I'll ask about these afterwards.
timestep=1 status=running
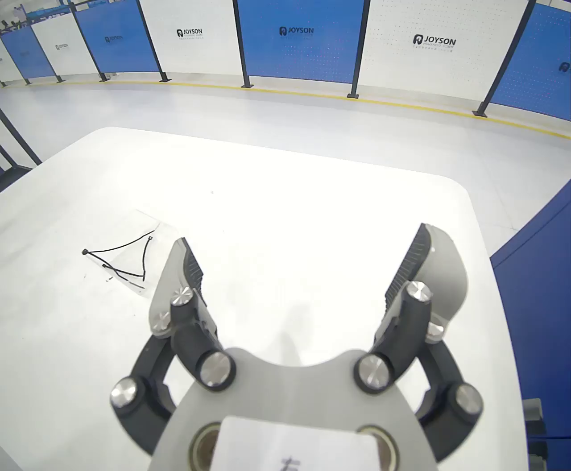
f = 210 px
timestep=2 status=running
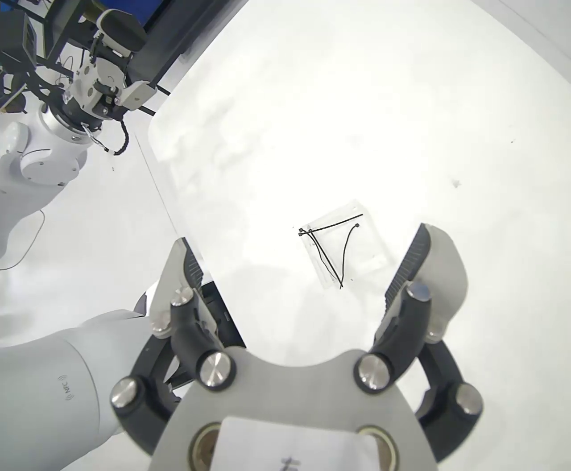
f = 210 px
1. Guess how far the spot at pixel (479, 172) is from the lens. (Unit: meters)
That's 0.25m.
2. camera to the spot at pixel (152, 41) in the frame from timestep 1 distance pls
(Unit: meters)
About 2.86m from the camera.
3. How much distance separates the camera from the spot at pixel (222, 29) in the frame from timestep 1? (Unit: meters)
Estimated at 2.58m.
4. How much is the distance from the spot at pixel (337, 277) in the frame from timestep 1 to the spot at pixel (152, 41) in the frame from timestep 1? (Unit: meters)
Straight line: 4.28m.
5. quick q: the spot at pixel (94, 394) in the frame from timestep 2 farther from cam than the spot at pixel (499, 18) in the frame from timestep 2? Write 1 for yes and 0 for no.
1
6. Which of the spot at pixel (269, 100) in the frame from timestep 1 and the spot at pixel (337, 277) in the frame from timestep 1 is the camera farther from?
The spot at pixel (269, 100) in the frame from timestep 1 is farther.
